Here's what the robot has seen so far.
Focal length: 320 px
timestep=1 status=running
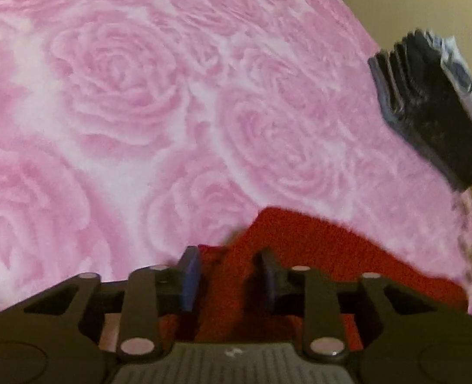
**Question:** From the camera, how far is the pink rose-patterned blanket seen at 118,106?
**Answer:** ~22.4 cm.

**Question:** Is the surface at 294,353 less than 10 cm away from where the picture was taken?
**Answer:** Yes.

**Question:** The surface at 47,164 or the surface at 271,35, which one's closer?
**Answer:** The surface at 47,164.

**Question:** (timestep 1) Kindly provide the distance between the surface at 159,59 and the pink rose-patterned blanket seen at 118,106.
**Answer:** ~7.5 cm.

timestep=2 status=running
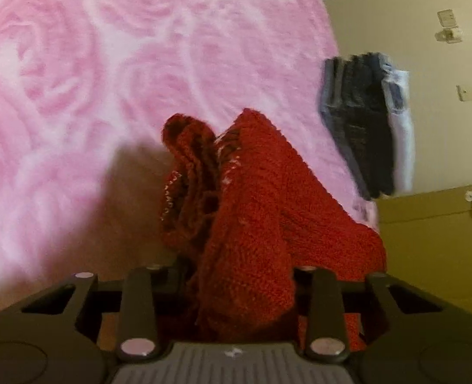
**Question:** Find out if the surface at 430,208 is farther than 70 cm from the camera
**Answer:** Yes.

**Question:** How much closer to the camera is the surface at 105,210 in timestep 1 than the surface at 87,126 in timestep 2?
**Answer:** 3.2 cm.

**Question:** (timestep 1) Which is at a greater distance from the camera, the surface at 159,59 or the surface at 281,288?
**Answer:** The surface at 159,59.

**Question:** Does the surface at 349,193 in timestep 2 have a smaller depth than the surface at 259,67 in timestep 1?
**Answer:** No.

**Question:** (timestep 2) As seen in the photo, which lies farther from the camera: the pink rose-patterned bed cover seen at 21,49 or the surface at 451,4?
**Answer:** The surface at 451,4.

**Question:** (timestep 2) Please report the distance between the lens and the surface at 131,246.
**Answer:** ~23.6 cm.

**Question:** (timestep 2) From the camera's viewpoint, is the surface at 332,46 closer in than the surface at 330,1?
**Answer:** Yes.

